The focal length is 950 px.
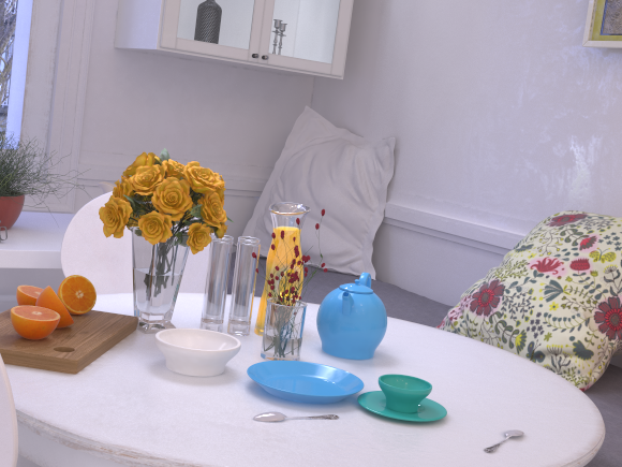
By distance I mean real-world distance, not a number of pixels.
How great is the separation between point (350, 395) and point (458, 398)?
23cm

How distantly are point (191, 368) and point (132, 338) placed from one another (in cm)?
24

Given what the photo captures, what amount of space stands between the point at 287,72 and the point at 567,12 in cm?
123

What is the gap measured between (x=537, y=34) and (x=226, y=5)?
1.13 m

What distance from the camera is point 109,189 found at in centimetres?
312

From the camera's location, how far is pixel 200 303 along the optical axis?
2.16 m

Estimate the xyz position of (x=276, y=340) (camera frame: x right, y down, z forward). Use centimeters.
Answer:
(-6, 20, 174)

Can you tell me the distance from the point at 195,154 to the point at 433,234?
3.55ft

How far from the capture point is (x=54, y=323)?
1.59m

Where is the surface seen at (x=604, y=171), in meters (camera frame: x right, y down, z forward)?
(0.90, -0.19, 2.90)

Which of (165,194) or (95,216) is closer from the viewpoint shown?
(165,194)

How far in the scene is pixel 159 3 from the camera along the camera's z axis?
336 centimetres

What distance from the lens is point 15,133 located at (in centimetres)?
362

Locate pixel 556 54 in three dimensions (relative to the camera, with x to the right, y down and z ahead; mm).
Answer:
(799, -584, 3075)

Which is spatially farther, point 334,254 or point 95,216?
point 334,254

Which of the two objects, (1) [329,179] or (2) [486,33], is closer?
(2) [486,33]

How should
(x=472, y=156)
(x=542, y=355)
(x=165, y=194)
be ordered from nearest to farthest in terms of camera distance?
(x=165, y=194), (x=542, y=355), (x=472, y=156)

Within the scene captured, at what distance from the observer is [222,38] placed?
3492mm

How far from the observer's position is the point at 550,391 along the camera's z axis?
5.85 feet

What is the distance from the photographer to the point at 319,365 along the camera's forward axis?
167 cm

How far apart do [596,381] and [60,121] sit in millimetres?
2186

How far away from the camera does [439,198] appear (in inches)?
138

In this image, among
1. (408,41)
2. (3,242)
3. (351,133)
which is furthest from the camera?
(351,133)
